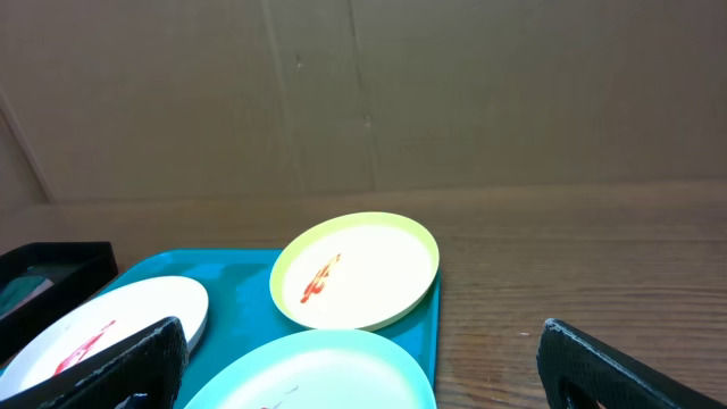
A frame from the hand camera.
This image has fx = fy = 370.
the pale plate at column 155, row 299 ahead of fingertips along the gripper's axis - 10.8 in
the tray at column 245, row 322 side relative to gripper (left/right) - left
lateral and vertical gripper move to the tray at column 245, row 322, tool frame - left 4.8 in / down 8.1 in
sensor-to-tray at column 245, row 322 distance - 15.3 in
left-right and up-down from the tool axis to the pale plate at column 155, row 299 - left 9.7 in / down 8.4 in
